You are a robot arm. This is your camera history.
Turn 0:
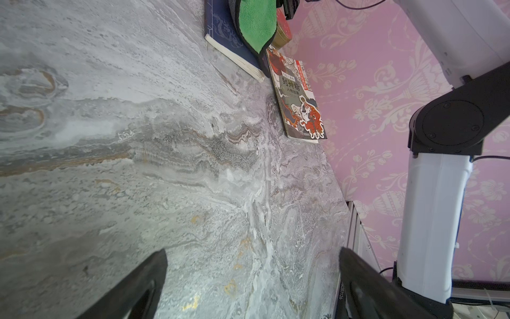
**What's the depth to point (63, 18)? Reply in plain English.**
Point (63, 18) appears at a camera distance of 13.9 cm.

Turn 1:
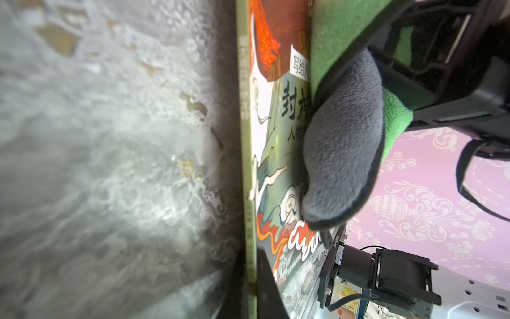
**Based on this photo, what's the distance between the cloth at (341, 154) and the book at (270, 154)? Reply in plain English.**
The vector from the cloth at (341, 154) to the book at (270, 154) has a length of 4.2 cm.

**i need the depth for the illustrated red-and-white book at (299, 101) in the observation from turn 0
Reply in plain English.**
Along the camera's viewing axis, the illustrated red-and-white book at (299, 101) in the observation from turn 0 is 45.6 cm out.

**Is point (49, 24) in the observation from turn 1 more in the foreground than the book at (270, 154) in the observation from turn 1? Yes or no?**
yes

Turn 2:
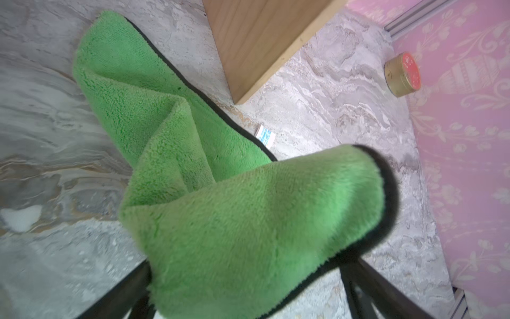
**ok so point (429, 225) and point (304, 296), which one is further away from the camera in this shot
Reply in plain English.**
Between point (429, 225) and point (304, 296), the more distant from the lens is point (429, 225).

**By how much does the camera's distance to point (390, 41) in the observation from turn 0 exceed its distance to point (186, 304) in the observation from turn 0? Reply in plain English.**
The depth of point (390, 41) in the observation from turn 0 exceeds that of point (186, 304) in the observation from turn 0 by 30.7 cm.

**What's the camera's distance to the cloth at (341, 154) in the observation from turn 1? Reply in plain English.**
The cloth at (341, 154) in the observation from turn 1 sits 10.3 cm from the camera.

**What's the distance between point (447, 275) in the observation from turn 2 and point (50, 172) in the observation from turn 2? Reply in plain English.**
The segment joining point (447, 275) in the observation from turn 2 and point (50, 172) in the observation from turn 2 has a length of 78.6 cm.

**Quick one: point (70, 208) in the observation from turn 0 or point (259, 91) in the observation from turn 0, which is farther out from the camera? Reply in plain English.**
Of the two, point (259, 91) in the observation from turn 0 and point (70, 208) in the observation from turn 0, the farther is point (259, 91) in the observation from turn 0.

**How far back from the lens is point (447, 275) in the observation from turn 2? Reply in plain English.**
The z-distance from the camera to point (447, 275) in the observation from turn 2 is 45.9 cm.

